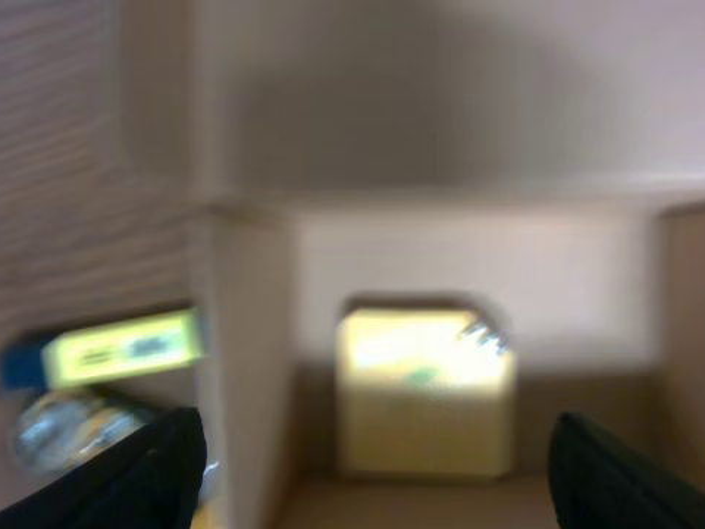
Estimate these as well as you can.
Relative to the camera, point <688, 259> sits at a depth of 0.213 m.
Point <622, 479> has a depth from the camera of 0.067 m.
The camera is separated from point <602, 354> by 0.231 m.
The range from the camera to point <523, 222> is 0.232 m.
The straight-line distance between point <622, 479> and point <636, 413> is 0.197 m.
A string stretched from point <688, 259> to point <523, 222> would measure 0.076 m.
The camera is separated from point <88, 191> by 0.259 m.
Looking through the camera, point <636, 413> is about 0.230 m away.
